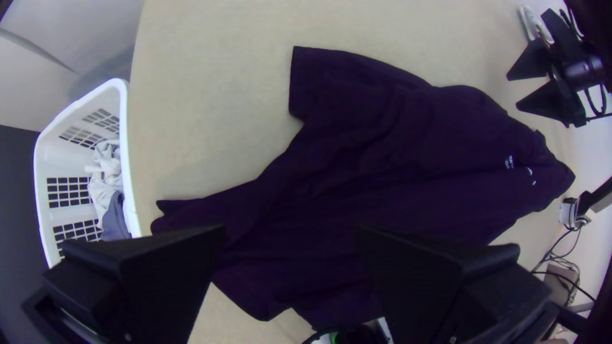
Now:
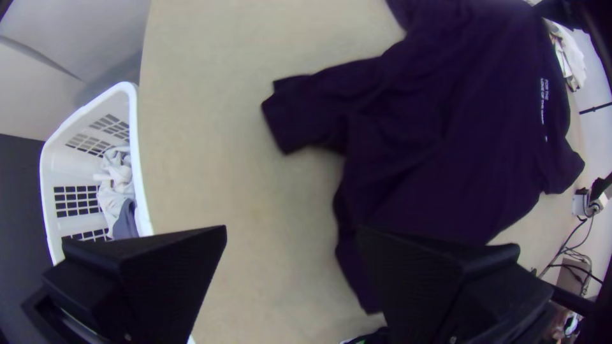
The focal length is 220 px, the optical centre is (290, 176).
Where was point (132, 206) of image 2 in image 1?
[121, 197]
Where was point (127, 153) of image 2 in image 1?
[118, 146]
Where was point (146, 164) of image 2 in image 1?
[134, 159]
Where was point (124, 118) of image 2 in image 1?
[115, 113]
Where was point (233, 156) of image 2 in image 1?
[214, 154]
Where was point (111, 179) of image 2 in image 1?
[101, 171]
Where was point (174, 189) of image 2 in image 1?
[160, 183]
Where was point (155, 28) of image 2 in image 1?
[147, 26]
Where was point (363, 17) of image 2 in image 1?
[348, 21]
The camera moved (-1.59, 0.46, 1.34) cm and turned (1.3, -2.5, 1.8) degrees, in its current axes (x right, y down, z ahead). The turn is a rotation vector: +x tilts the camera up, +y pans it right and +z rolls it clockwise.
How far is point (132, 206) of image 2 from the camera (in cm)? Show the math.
Same point in image 1: (121, 197)
Lens distortion: too large to triangulate
Depth: about 37.0 cm
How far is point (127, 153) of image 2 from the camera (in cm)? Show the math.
Same point in image 1: (118, 146)
Lens distortion: too large to triangulate
Depth: about 43.2 cm
